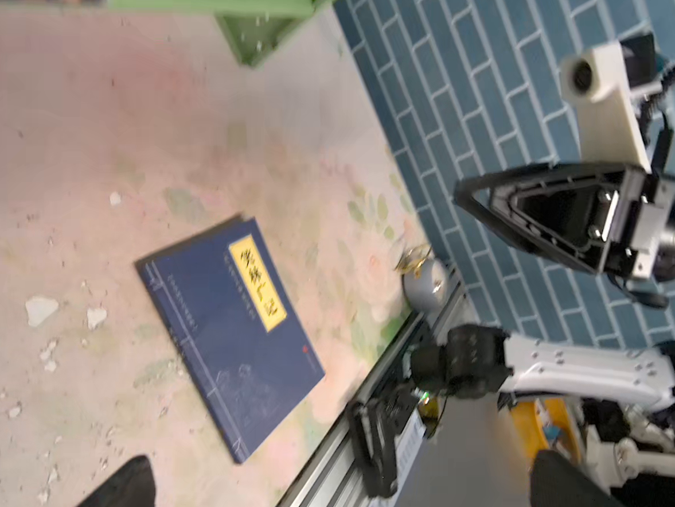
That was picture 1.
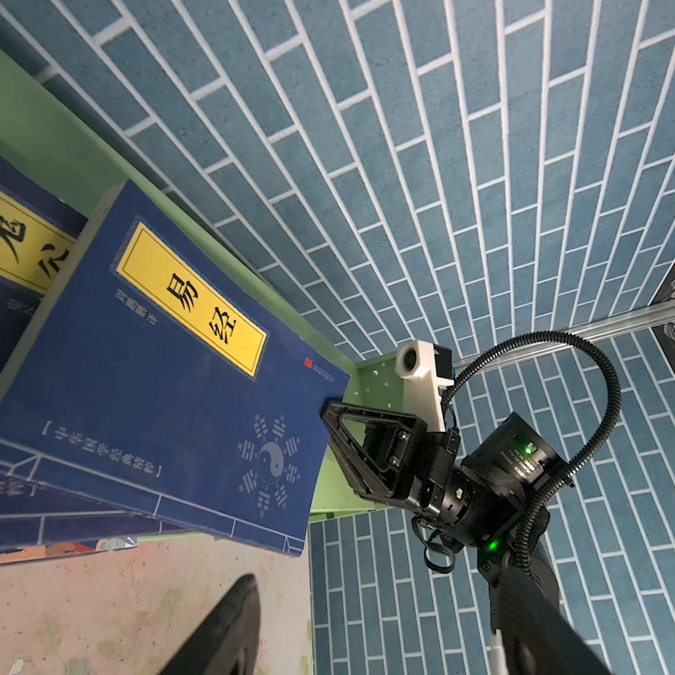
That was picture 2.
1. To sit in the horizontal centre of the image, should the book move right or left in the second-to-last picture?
Right
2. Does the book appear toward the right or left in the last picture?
Left
